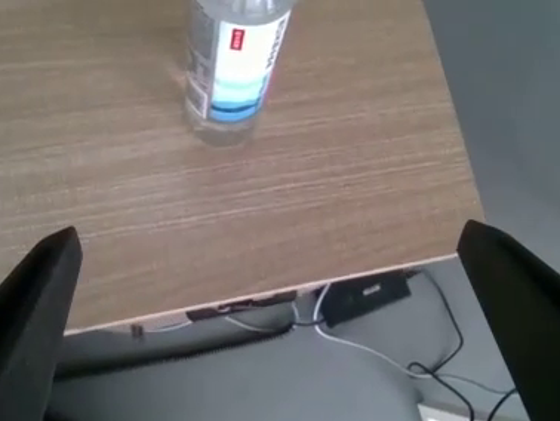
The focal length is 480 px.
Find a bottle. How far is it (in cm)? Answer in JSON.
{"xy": [236, 27], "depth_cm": 22.2}
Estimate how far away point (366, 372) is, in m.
1.075
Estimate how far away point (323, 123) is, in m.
0.363
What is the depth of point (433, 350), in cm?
110.0
